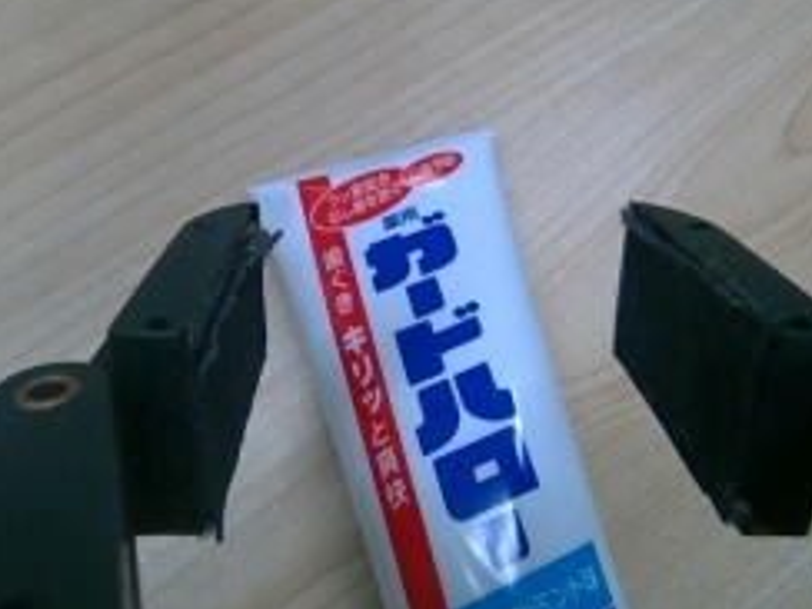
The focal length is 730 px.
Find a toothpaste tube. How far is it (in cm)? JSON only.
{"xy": [397, 261], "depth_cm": 15.4}
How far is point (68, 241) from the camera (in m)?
0.176
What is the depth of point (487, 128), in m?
0.191
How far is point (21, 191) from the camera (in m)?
0.181
